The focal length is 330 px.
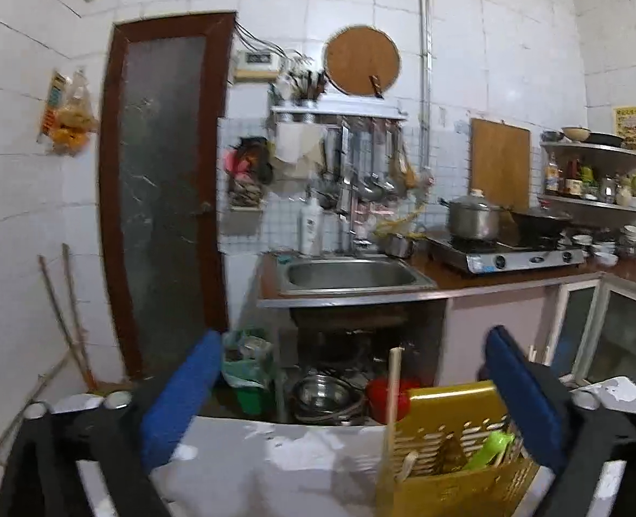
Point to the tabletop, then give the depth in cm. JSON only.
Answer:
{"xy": [263, 505], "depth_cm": 30.8}

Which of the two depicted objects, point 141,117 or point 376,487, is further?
point 141,117

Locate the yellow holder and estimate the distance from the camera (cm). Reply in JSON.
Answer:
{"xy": [453, 495], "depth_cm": 22.9}

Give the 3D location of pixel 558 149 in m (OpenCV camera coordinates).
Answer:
(1.385, -0.621, 1.500)

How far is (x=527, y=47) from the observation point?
1417 millimetres

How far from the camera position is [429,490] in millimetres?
227

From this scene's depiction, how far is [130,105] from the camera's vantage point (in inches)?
49.95

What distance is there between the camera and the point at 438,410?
0.945 ft

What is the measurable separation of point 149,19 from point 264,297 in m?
1.418

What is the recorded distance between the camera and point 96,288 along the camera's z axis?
143.1 centimetres

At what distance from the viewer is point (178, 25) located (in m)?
1.189

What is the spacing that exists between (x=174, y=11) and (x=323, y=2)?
0.722 m

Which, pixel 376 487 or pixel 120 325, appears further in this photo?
pixel 120 325

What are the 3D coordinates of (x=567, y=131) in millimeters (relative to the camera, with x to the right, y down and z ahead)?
(1351, -685, 1354)

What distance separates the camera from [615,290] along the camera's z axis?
1.072m

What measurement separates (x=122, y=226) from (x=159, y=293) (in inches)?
14.41

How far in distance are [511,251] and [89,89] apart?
2031 mm

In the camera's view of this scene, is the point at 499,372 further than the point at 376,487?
No

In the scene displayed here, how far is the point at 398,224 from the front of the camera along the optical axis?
1502mm

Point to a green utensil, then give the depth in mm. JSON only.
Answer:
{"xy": [489, 448], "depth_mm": 213}
